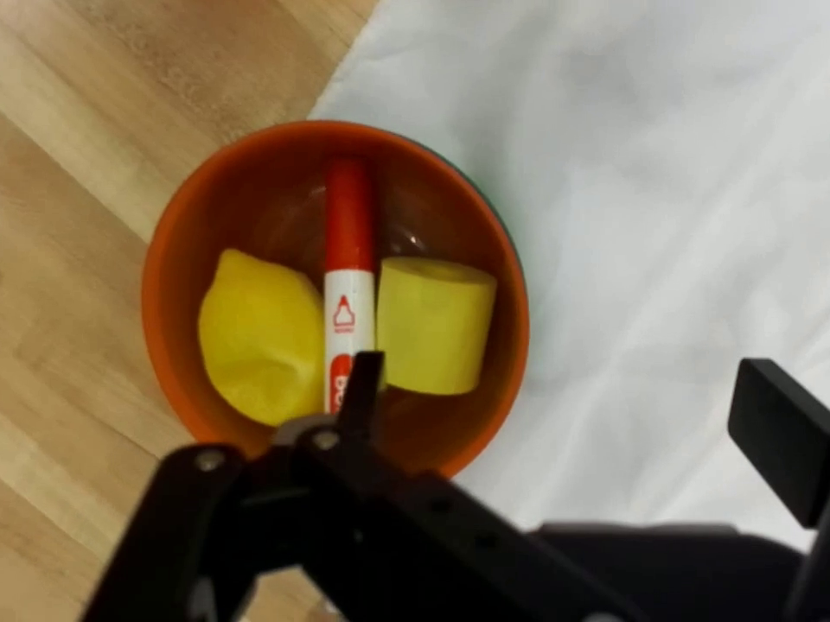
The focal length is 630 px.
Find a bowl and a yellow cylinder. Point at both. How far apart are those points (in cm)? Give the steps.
Bowl: at (256, 173), depth: about 20.3 cm
Yellow cylinder: at (437, 323), depth: about 19.5 cm
Difference in the image plane: about 7.5 cm
Depth difference = 20.3 - 19.5 = 0.8 cm
Total distance = sqrt(difference in the image plane^2 + depth difference^2) = sqrt(7.5^2 + 0.8^2) = 7.5 cm
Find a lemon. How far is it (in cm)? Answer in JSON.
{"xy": [261, 338], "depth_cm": 19.9}
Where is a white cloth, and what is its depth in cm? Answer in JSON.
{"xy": [672, 216], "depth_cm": 23.7}
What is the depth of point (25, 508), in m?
0.286
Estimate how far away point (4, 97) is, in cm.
24.3
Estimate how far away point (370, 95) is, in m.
0.234
